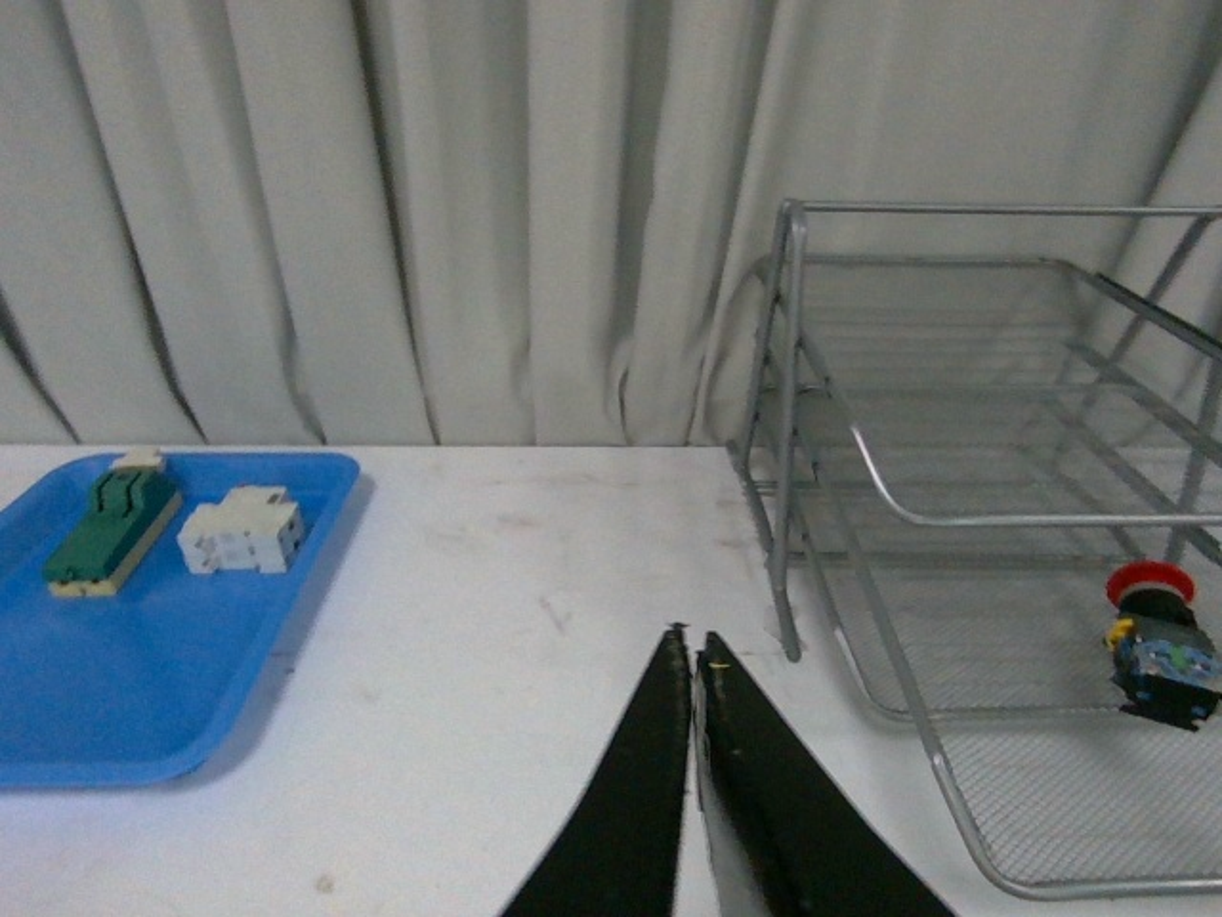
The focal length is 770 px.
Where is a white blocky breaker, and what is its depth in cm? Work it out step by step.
Pixel: (252, 530)
Edge pixels: (182, 529), (302, 529)
Apparent size = 302 − 182 = 120 px
Real size ≈ 8.4 cm
Depth = focal length × real size ÷ apparent size = 770 × 8.4 ÷ 120 = 53.9 cm
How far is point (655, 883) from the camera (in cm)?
6.0
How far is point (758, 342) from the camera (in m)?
0.62
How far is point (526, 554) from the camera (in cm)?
59.6
